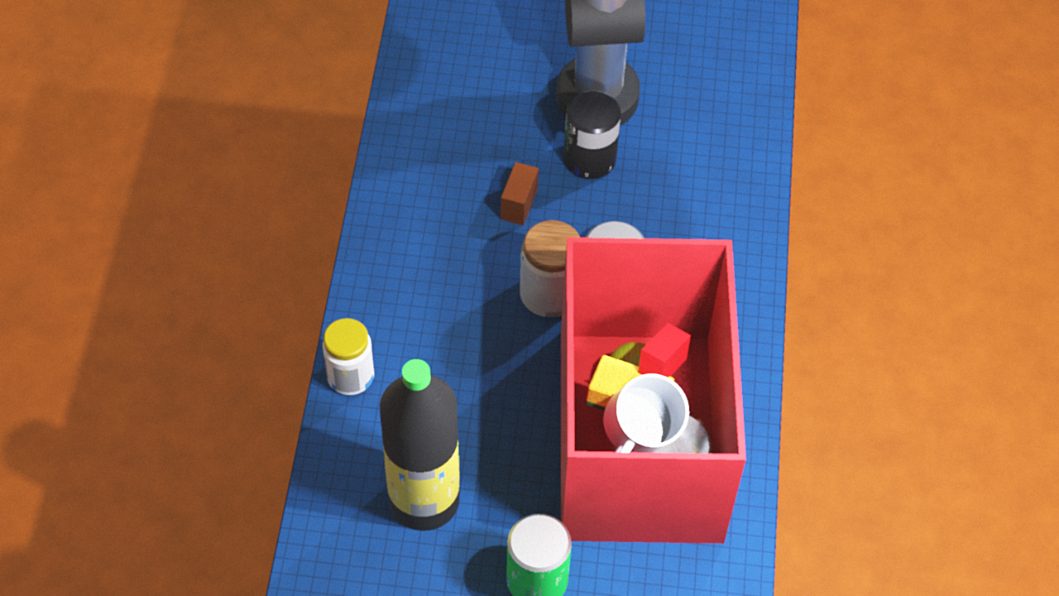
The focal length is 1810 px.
**What's the camera depth reading for the mug @ (645,415)?**
around 2.16m

**Compute the depth of the point at (717,451) in camera coordinates.**
around 2.25m

**I want to know how far the can @ (591,134) is from the bottle @ (420,448).**
around 0.59m

**How far into the scene is the jar @ (544,266), counting from the camera?**
around 2.30m

**How far away does the point at (446,451) sit from the point where this was shot?**
around 2.08m

